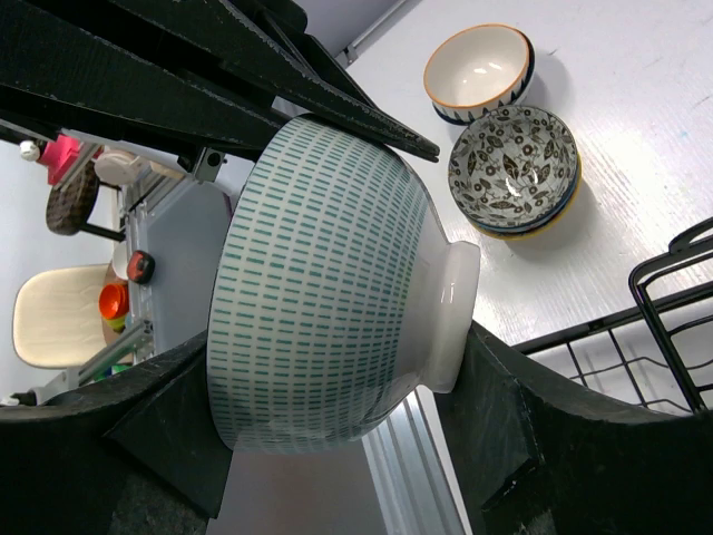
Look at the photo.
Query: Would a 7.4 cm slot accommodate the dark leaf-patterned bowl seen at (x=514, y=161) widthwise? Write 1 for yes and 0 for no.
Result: 0
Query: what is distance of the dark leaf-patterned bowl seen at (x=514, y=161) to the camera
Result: 45.2 cm
